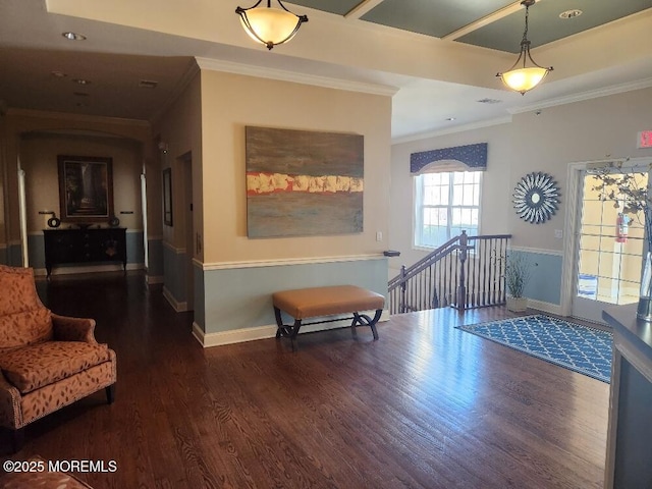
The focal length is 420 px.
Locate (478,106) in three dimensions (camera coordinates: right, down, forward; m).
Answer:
(2.19, -1.99, 6.12)

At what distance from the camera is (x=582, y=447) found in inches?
105

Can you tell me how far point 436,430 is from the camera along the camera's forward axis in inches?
112

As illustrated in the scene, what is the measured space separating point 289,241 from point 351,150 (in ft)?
4.30

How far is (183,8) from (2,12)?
130 centimetres

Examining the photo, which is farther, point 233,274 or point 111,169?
point 111,169

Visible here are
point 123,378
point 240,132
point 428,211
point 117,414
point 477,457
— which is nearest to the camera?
point 477,457

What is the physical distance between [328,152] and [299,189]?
0.57m

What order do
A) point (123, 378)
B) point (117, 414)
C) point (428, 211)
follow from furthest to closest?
point (428, 211)
point (123, 378)
point (117, 414)

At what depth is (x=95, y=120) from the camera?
714 centimetres

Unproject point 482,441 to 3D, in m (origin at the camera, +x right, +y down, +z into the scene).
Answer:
(1.00, 1.26, 2.71)

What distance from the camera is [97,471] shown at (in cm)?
239

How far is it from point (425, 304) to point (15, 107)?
7.49 m

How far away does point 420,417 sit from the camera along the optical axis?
301cm

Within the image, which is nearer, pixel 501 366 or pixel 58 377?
pixel 58 377

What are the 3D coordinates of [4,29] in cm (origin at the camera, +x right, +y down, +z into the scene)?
(-261, -175, 346)

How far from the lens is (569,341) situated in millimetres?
4633

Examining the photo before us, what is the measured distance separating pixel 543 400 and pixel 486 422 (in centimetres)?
67

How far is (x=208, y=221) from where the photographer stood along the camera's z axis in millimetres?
4336

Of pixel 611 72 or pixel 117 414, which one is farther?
pixel 611 72

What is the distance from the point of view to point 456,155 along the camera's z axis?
7.71 meters

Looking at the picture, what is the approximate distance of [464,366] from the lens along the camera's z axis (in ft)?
12.9

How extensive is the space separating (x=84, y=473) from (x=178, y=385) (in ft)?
3.78
